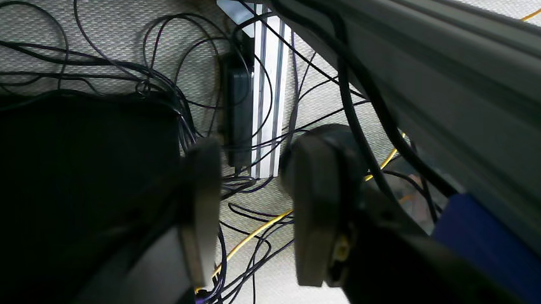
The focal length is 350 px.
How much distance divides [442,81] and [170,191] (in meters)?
0.15

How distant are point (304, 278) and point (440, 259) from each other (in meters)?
0.04

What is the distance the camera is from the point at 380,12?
0.769 feet

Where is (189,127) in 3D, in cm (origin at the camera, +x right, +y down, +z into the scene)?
(-15.0, -4.4, 64.2)

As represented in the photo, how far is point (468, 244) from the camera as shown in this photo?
0.16 metres

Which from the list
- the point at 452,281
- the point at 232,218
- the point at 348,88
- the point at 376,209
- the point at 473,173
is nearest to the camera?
the point at 452,281

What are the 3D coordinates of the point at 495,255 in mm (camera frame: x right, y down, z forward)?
(96, 44, 144)

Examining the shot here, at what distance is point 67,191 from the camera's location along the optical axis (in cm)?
42.0

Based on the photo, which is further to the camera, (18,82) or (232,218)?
(232,218)

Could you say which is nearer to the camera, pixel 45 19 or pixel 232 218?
pixel 45 19

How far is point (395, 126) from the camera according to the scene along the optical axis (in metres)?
0.21

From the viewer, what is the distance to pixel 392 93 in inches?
8.68

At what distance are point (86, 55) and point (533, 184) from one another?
62.0 centimetres

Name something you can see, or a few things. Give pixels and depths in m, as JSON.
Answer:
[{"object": "grey metal frame rail", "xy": [489, 95], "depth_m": 0.156}]

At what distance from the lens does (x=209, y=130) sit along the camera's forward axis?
2.259 feet

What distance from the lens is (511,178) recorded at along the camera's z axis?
0.479 feet

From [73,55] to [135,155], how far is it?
22.4 centimetres

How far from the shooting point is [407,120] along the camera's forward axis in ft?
0.69
